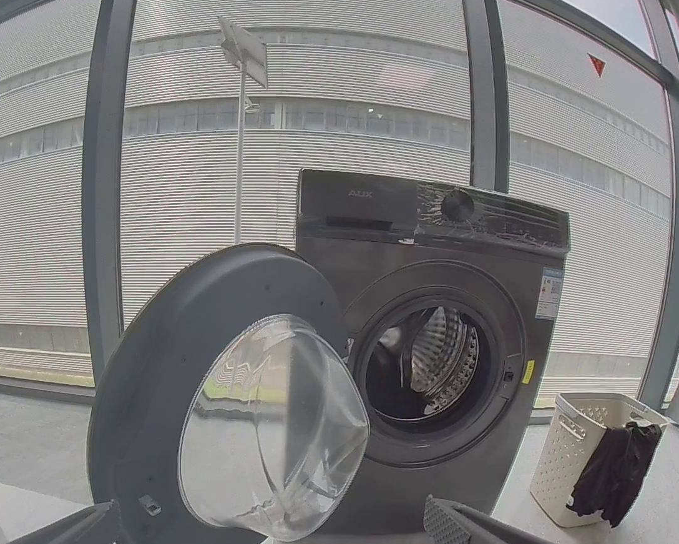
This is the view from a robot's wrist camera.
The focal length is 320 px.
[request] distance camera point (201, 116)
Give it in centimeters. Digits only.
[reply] 114.6
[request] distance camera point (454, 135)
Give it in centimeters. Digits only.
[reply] 129.7
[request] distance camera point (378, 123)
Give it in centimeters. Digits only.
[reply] 125.0
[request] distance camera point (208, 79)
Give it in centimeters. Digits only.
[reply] 114.1
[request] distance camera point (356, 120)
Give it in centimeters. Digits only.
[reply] 123.6
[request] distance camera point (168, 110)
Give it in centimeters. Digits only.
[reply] 112.3
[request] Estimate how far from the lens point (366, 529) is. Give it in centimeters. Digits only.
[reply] 65.7
